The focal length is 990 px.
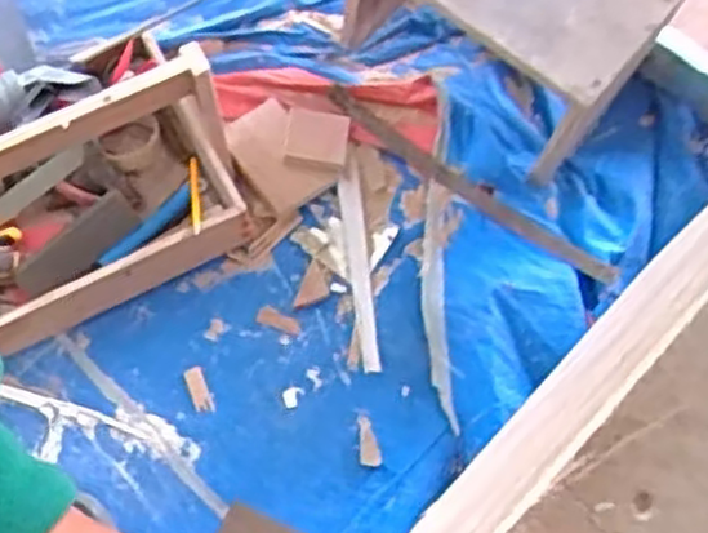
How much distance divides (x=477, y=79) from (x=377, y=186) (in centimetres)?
18.7

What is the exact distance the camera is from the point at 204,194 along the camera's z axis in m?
1.14

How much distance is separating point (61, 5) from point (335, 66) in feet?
1.19

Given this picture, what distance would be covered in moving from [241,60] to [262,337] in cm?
35.1

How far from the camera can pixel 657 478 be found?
0.33m

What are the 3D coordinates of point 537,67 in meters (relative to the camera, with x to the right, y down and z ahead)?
(0.191, -0.208, 1.049)

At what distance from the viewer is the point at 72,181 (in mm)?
1090

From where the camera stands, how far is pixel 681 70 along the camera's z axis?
121.8cm

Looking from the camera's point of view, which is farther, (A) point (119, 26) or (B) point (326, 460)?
(A) point (119, 26)

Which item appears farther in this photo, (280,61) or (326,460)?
(280,61)

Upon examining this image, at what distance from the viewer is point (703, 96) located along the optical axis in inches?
48.07

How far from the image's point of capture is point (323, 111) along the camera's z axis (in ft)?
3.87

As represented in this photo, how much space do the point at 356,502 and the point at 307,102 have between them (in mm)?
467

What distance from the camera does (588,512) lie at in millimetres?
324

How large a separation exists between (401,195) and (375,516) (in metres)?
0.37

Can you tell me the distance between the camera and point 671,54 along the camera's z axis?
121.8cm

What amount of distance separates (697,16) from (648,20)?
0.25m

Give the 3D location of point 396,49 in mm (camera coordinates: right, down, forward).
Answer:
(53, -272, 1240)

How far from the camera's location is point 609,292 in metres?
1.10

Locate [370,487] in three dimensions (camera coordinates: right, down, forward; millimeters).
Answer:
(17, 232, 1061)

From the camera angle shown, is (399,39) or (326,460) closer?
(326,460)
